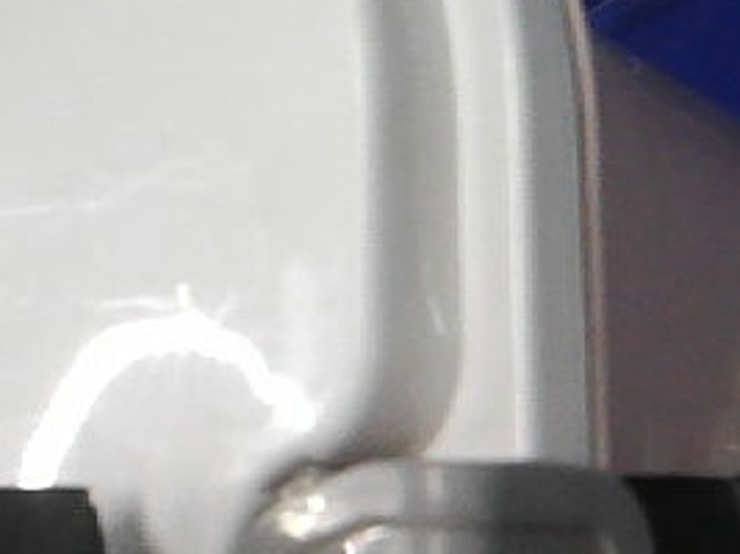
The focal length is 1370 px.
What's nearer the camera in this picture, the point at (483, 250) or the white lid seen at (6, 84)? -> The closer one is the point at (483, 250).
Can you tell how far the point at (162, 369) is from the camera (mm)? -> Depth: 119 millimetres.
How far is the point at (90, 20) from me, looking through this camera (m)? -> 0.135 metres or so.
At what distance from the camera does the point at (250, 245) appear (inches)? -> That's 4.7 inches.
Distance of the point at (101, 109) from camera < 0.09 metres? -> no
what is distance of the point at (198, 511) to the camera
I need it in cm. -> Roughly 11.2 centimetres.
